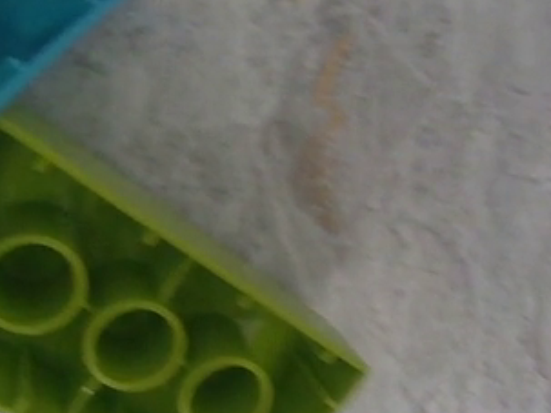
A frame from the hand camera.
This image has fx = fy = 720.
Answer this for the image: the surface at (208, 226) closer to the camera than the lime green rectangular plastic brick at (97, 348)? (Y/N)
N
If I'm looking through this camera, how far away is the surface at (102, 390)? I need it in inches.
4.2 in
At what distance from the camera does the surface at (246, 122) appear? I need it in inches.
4.5 in
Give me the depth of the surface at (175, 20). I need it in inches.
4.2 in
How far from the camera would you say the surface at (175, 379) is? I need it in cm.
10.7 cm
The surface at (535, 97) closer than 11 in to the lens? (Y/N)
Y
